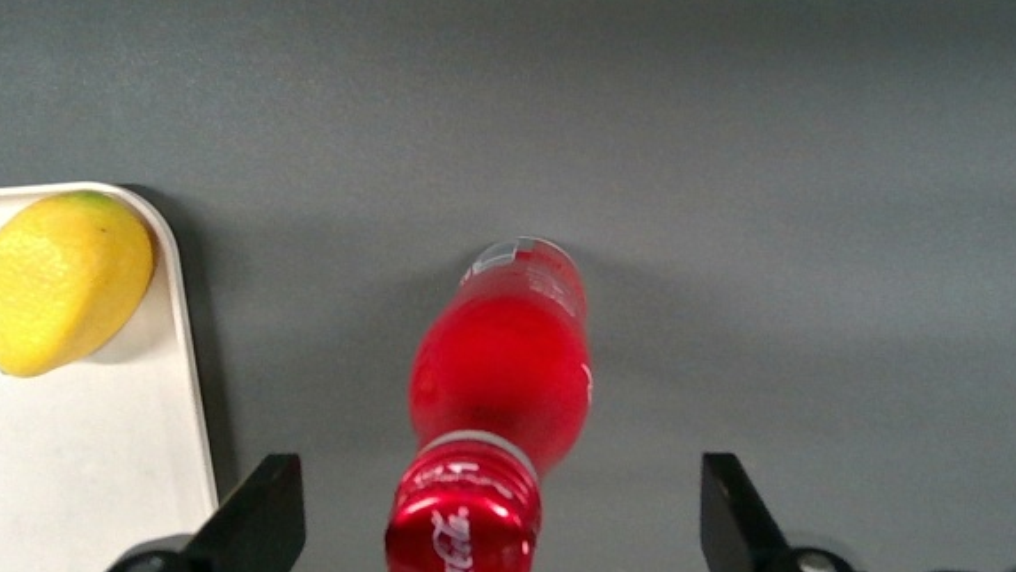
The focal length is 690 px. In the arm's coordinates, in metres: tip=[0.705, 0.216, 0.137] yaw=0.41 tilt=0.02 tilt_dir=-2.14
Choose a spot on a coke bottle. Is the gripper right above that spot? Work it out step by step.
Coke bottle: pixel (500, 377)
Spot straight below the gripper: (494, 467)
Error right in the picture ≈ 0.001 m
Error up in the picture ≈ 0.017 m
Picture right, in the arm's axes = (cos(yaw), sin(yaw)) = (cos(0.41), sin(0.41)) = (0.917, 0.399)
Picture up, in the arm's axes = (-sin(yaw), cos(yaw)) = (-0.399, 0.917)
Move = error right × picture right + error up × picture up = 0.001 × (0.917, 0.399) + 0.017 × (-0.399, 0.917) = (-0.006, 0.016) m
Goal = tip + move = (0.705, 0.216) + (-0.006, 0.016) = (0.699, 0.232) m
Length of the move = √((-0.006)² + 0.016²) = 0.017 m
Lined up (within 0.02 m)? 0.017 < 0.02, so yes
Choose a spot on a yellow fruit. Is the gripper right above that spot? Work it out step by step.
Yellow fruit: pixel (61, 276)
Spot straight below the gripper: (494, 467)
Error right in the picture ≈ -0.165 m
Error up in the picture ≈ 0.028 m
Picture right, in the arm's axes = (cos(yaw), sin(yaw)) = (cos(0.41), sin(0.41)) = (0.917, 0.399)
Picture up, in the arm's axes = (-sin(yaw), cos(yaw)) = (-0.399, 0.917)
Move = error right × picture right + error up × picture up = -0.165 × (0.917, 0.399) + 0.028 × (-0.399, 0.917) = (-0.162, -0.040) m
Goal = tip + move = (0.705, 0.216) + (-0.162, -0.040) = (0.543, 0.176) m
Length of the move = √((-0.162)² + (-0.040)²) = 0.167 m
Lined up (within 0.02 m)? 0.167 ≥ 0.02, so no
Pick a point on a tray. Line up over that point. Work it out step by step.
Tray: pixel (86, 457)
Spot straight below the gripper: (494, 467)
Error right in the picture ≈ -0.202 m
Error up in the picture ≈ -0.067 m
Picture right, in the arm's axes = (cos(yaw), sin(yaw)) = (cos(0.41), sin(0.41)) = (0.917, 0.399)
Picture up, in the arm's axes = (-sin(yaw), cos(yaw)) = (-0.399, 0.917)
Move = error right × picture right + error up × picture up = -0.202 × (0.917, 0.399) + (-0.067) × (-0.399, 0.917) = (-0.159, -0.142) m
Goal = tip + move = (0.705, 0.216) + (-0.159, -0.142) = (0.546, 0.074) m
Length of the move = √((-0.159)² + (-0.142)²) = 0.213 m
Lined up to begin with (within 0.02 m)? 0.213 ≥ 0.02, so no
